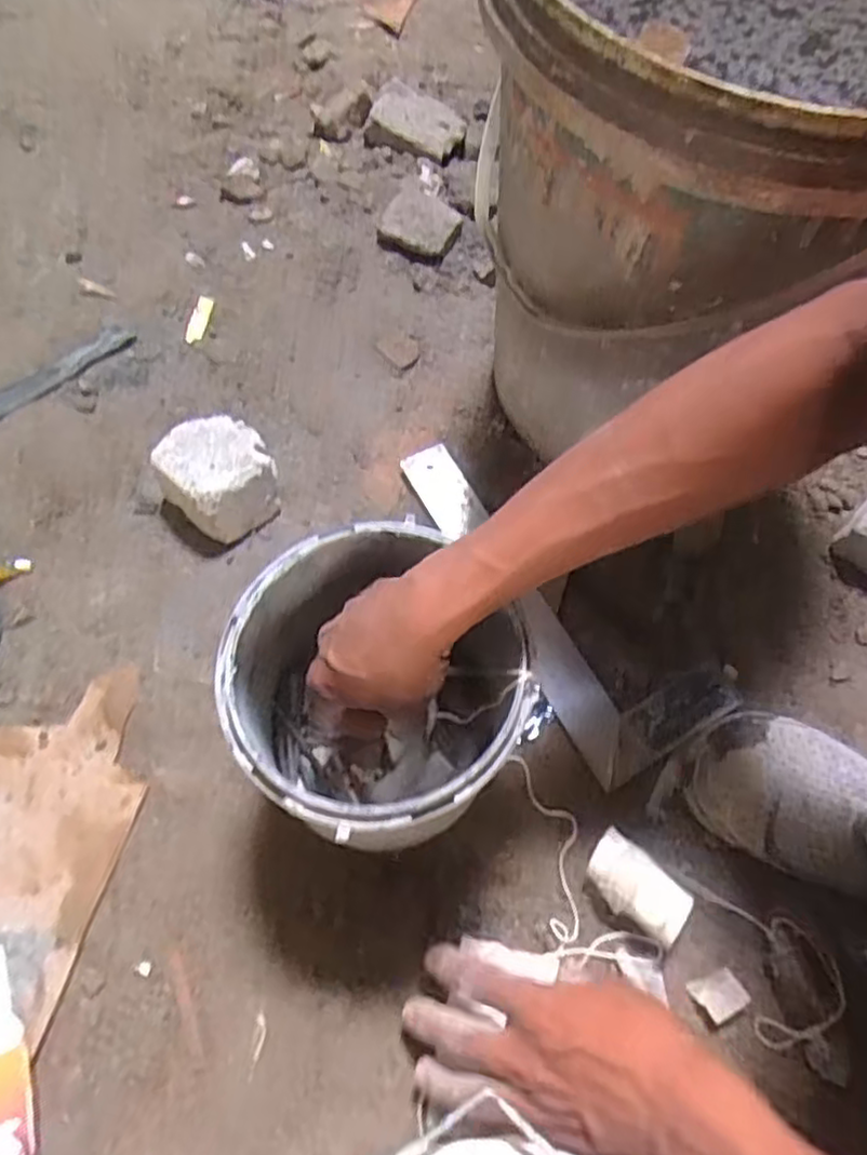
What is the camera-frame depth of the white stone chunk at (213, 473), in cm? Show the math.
Edges: (182, 422), (254, 531)
True size across the line of sight ≈ 10.4 cm
Size in pixels = sqrt((254 - 182)^2 + (531 - 422)^2) = 131 px
Focal length ≈ 740 px
Distance = focal length * true size / size in pixels = 740 * 10.4 / 131 = 58.7 cm
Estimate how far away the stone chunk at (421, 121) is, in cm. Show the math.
Edges: (370, 108), (464, 140)
True size across the line of sight ≈ 11.7 cm
Size in pixels = sqrt((464 - 370)^2 + (140 - 108)^2) = 99 px
Distance = focal length * true size / size in pixels = 740 * 11.7 / 99 = 87.5 cm
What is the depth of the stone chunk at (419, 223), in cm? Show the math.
Edges: (384, 208), (456, 239)
True size across the line of sight ≈ 8.4 cm
Size in pixels = sqrt((456 - 384)^2 + (239 - 208)^2) = 78 px
Distance = focal length * true size / size in pixels = 740 * 8.4 / 78 = 79.7 cm
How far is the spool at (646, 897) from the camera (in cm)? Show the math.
Edges: (591, 854), (684, 926)
True size across the line of sight ≈ 7.5 cm
Size in pixels = sqrt((684 - 591)^2 + (926 - 854)^2) = 118 px
Distance = focal length * true size / size in pixels = 740 * 7.5 / 118 = 47.0 cm
